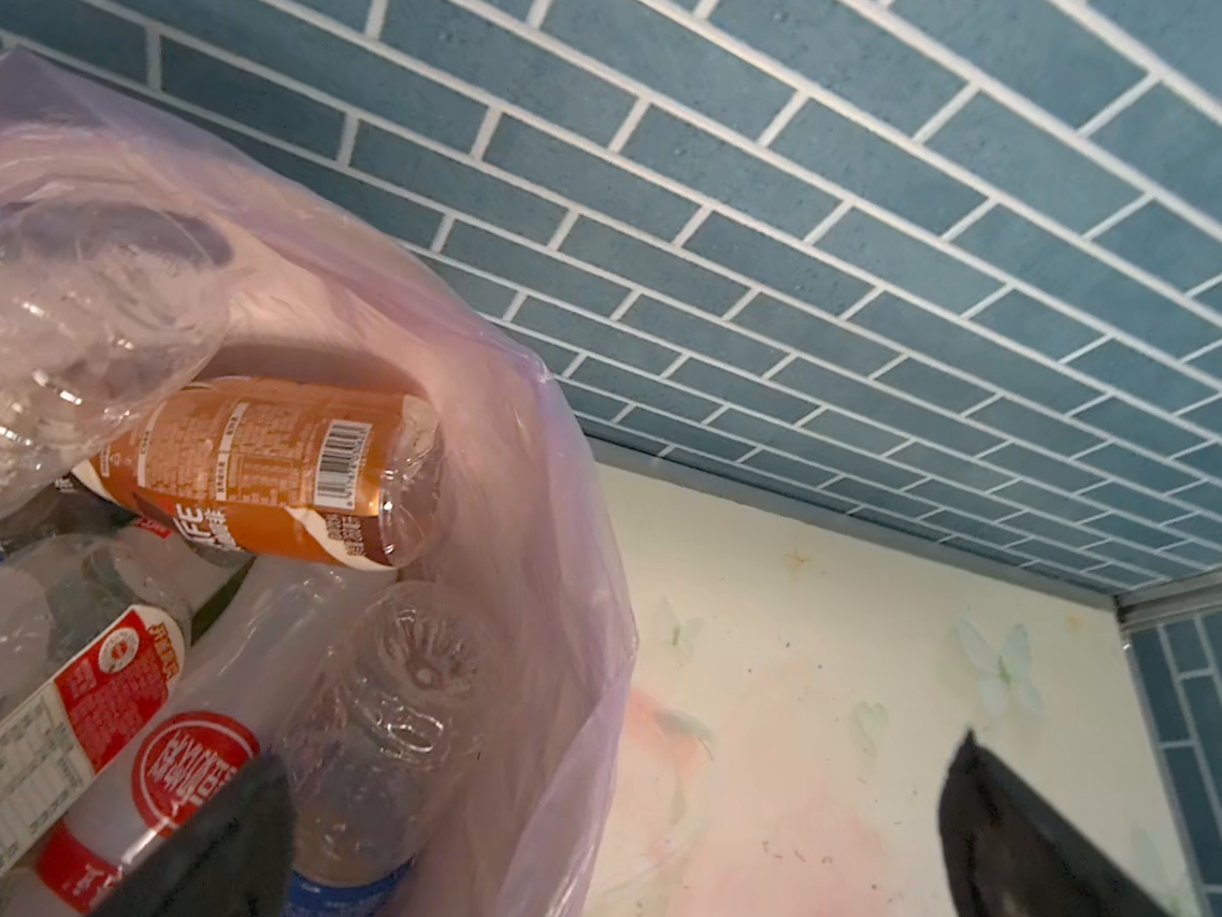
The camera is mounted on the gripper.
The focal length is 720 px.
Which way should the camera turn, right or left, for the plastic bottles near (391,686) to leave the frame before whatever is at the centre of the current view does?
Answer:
Right
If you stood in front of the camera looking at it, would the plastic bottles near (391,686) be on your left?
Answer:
No
